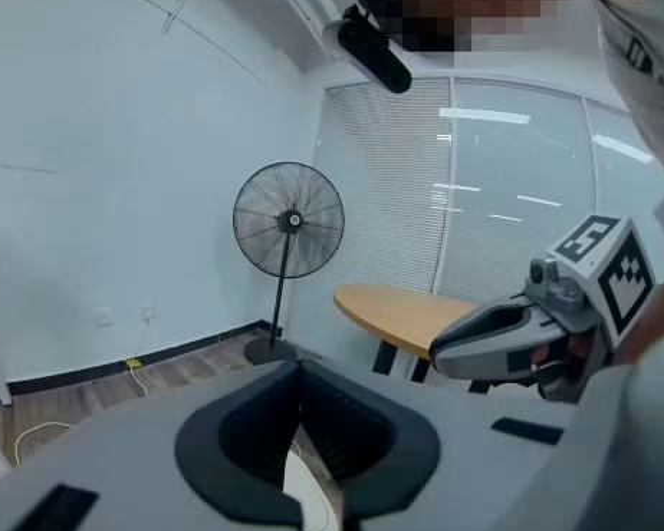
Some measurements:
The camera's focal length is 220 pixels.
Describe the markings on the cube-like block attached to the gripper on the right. It has black and white square marker patterns on its faces.
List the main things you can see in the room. There is a pedestal fan, a wooden-topped table, a glass partition with blinds, wall outlets, a cable and grippers.
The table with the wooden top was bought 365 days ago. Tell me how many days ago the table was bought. The table was bought 365 days ago.
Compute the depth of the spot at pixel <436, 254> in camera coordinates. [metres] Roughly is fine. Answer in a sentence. From the viewpoint of this photo, the spot at pixel <436, 254> is 1.5 metres away.
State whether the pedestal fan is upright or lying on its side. The pedestal fan is upright.
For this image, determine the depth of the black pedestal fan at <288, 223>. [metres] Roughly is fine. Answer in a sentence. From the viewpoint of this photo, the black pedestal fan at <288, 223> is 1.5 metres away.
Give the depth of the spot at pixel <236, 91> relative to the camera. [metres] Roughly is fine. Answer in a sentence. The estimated depth of the spot at pixel <236, 91> from the camera is 1.2 metres.
